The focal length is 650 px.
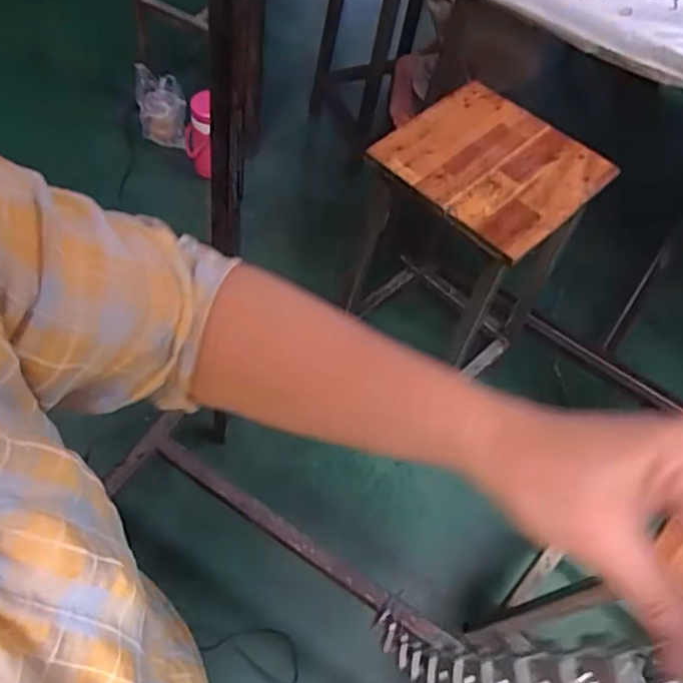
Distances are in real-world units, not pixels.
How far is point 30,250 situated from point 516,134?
103.3 centimetres

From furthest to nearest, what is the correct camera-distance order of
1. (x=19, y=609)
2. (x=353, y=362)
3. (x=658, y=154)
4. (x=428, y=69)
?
(x=658, y=154) > (x=428, y=69) > (x=353, y=362) > (x=19, y=609)

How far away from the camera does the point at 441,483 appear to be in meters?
1.44

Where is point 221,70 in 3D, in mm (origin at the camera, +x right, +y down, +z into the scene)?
(-122, -273, 656)

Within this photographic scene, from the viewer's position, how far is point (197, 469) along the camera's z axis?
3.333 ft

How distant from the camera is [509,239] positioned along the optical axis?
988 mm

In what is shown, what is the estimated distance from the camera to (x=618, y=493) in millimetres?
251

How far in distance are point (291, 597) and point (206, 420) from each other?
438 mm

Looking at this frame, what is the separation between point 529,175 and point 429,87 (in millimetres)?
762

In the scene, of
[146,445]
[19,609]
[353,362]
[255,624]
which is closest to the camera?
[19,609]

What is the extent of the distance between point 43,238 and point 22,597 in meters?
0.14

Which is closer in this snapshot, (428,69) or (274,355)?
(274,355)

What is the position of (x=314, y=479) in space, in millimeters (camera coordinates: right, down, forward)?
(-63, 311, 1447)

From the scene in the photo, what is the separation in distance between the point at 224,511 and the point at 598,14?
43.09 inches

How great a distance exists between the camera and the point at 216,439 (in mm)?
1461

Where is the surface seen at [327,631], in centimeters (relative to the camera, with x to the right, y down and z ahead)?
(-2.8, 55.4, 121.6)

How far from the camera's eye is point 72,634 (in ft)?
0.80

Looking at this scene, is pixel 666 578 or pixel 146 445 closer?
pixel 666 578

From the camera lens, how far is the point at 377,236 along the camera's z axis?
2.00 meters

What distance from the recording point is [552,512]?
0.26 m

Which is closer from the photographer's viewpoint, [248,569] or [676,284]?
[248,569]

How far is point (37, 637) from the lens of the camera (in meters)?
0.23

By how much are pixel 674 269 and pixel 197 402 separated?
6.203ft
